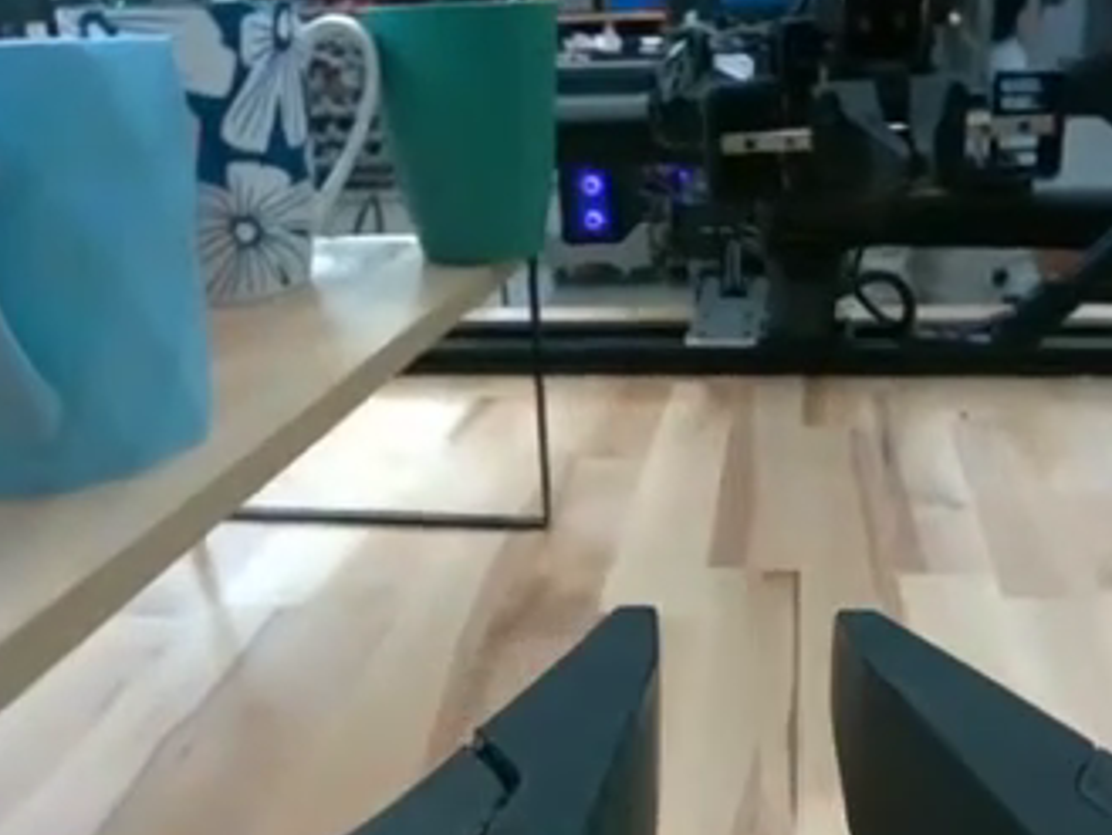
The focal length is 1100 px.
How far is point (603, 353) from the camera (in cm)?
76.8
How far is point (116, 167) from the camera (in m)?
0.238
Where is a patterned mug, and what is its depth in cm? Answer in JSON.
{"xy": [245, 45], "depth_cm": 38.7}
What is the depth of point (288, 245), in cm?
42.7
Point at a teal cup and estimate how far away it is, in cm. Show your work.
Location: (471, 52)
Edge pixels: (387, 133), (552, 133)
Apparent size = 552 - 387 = 165 px
Actual size: about 6.8 cm
Distance = focal length * actual size / apparent size = 1100 * 6.8 / 165 = 45.3 cm
